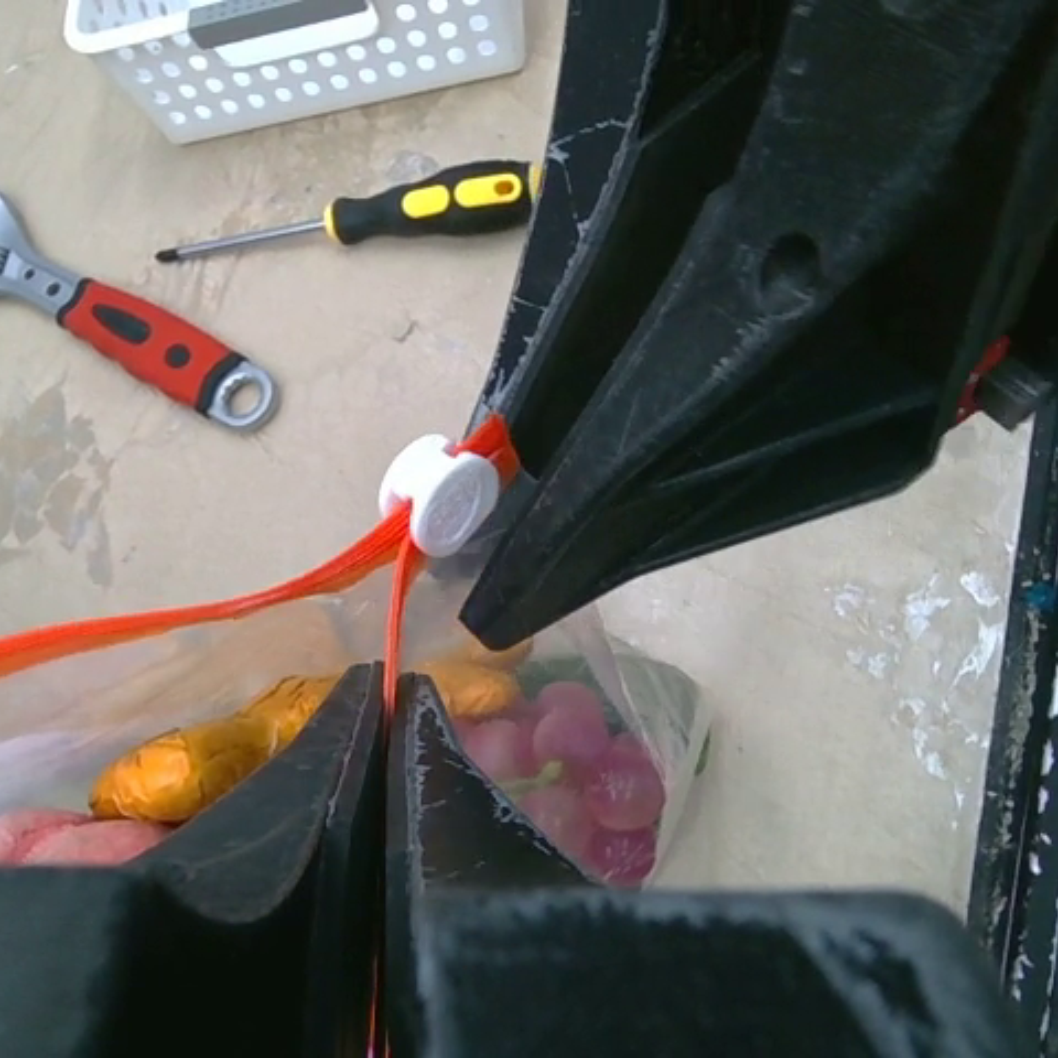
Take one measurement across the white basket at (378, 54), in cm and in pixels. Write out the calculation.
Actual size: about 19.3 cm
Edges: (106, 71), (512, 71)
Size in pixels = 512 - 106 = 406 px
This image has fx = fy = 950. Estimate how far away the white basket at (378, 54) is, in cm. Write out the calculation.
Distance = focal length * actual size / size in pixels = 950 * 19.3 / 406 = 45.2 cm
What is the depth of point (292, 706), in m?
0.184
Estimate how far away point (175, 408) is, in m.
0.457
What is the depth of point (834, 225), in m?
0.100
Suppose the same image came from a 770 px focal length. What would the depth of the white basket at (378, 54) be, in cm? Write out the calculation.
Distance = focal length * actual size / size in pixels = 770 * 19.3 / 406 = 36.6 cm
